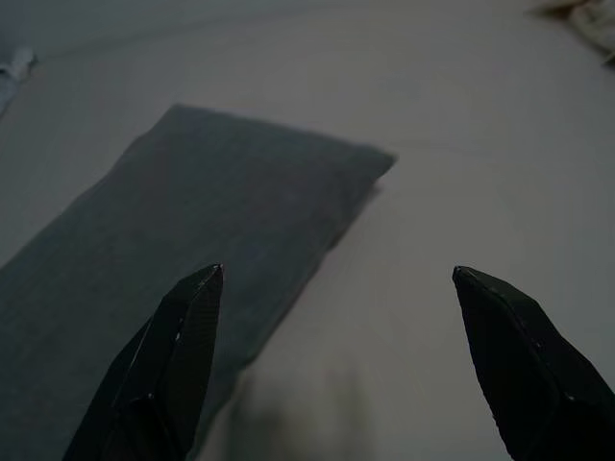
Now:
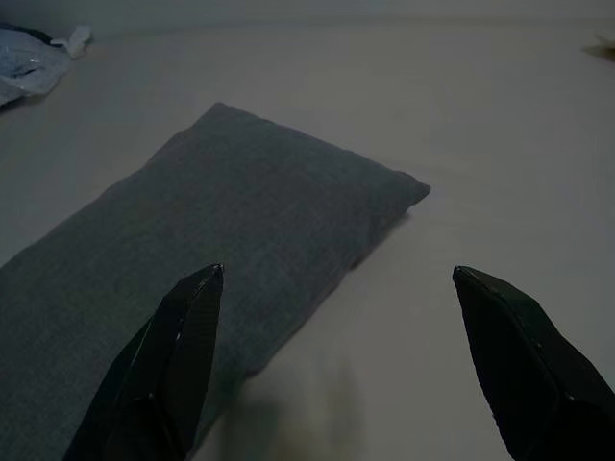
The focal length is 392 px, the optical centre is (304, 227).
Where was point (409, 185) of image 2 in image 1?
[376, 157]
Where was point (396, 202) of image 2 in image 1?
[364, 175]
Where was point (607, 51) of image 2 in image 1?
[548, 12]
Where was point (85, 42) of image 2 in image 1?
[29, 64]
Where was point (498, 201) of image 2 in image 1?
[463, 165]
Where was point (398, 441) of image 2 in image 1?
[397, 405]
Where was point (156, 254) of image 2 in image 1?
[131, 255]
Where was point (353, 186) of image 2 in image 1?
[320, 165]
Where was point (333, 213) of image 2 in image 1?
[304, 193]
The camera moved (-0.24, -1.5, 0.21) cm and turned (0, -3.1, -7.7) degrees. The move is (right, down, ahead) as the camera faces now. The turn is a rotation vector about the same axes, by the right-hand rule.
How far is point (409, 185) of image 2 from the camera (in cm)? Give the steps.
In image 1: (376, 157)
Lens distortion: small
With the camera's turn undone = (376, 157) rotated by (0, 3.1, 7.7) degrees = (407, 168)
Disparity in y = 168 - 185 = -17 px
Pixels from centre = 168 - 227 = -59 px
Depth = (focal length × move down - pixels from centre × move ahead) / disparity = (392 × (-1.5) - (-59) × 0.21) / (-17) = (-588 - (-12.39)) / (-17) = -575.61 / (-17) = 33.9 cm
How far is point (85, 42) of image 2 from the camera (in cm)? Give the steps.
In image 1: (29, 64)
Lens distortion: small
With the camera's turn undone = (29, 64) rotated by (0, 3.1, 7.7) degrees = (83, 37)
Disparity in y = 37 - 42 = -5 px, too small to triangulate
Depth ≈ 87.7 cm
